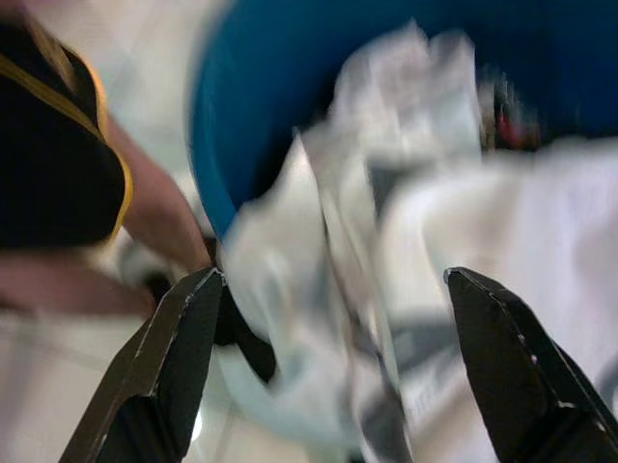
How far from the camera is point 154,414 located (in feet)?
0.22

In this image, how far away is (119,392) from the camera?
6.8cm

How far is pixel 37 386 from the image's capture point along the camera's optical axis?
34.56 inches

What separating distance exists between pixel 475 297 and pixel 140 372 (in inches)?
3.04

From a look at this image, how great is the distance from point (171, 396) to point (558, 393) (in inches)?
2.75

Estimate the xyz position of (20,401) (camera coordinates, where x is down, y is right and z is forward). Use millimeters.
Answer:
(390, -654, 874)

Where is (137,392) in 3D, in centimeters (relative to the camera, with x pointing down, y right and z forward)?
(2.8, -3.0, 6.6)

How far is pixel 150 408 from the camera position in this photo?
0.220 feet

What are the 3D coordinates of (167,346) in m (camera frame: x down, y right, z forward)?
(0.022, -0.027, 0.074)

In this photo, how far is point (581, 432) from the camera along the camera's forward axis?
0.214 feet

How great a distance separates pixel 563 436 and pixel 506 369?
0.01 metres

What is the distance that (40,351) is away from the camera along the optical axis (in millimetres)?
889

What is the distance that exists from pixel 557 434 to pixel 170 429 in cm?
7.0

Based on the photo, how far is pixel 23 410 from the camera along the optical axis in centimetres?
87.1

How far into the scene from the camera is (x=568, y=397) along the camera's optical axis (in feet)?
0.22

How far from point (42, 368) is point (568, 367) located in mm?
1087

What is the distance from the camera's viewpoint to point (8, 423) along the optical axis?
86.8 cm
